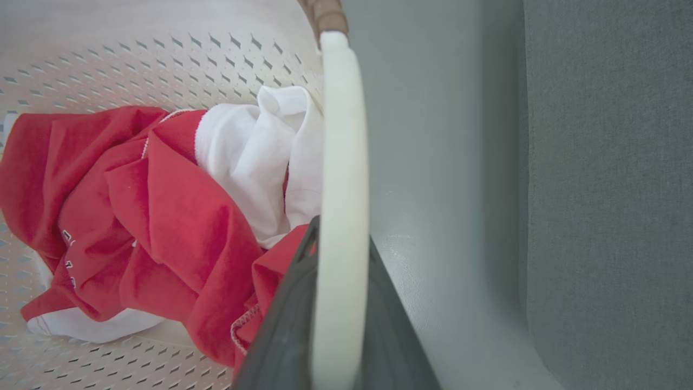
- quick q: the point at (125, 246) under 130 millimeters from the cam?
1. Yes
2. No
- 2
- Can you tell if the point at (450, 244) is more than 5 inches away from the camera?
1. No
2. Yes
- 2
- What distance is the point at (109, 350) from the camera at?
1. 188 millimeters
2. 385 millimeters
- 1
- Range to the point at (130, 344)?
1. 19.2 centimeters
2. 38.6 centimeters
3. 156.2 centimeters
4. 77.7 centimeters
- 1
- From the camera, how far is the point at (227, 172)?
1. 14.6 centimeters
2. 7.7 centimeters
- 1
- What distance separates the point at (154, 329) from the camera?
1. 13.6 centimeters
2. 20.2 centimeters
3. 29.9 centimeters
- 2
